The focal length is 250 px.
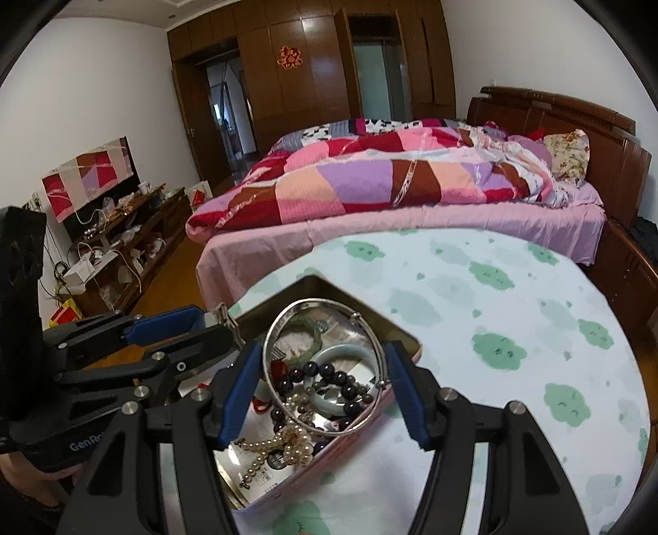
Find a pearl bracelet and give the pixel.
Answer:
(284, 445)

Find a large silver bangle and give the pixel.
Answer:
[317, 303]

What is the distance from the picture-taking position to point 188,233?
2.836ft

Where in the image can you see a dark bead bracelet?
(329, 370)

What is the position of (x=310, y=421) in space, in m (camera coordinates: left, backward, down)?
(0.009, -0.192, 0.120)

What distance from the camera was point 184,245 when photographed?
192.8cm

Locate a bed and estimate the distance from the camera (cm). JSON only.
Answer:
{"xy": [411, 181], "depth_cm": 76.6}

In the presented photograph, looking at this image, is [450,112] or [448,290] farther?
[450,112]

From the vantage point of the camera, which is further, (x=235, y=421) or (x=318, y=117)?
(x=318, y=117)

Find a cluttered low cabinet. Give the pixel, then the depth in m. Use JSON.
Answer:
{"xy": [123, 247], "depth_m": 1.285}

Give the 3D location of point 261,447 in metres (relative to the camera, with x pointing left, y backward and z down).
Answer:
(0.048, -0.167, 0.134)

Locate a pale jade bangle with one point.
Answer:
(350, 354)

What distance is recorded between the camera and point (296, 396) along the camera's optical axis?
19.8 cm

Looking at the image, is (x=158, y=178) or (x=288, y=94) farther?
(x=288, y=94)

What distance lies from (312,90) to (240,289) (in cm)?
278.1

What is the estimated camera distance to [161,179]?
2118mm

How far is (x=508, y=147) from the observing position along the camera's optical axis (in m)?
0.895

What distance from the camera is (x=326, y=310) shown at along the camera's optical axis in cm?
28.7

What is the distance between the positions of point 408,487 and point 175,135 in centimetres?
338.9

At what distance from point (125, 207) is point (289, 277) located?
1.698 m

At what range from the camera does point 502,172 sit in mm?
790

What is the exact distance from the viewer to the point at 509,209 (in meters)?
0.732

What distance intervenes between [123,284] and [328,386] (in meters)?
1.693
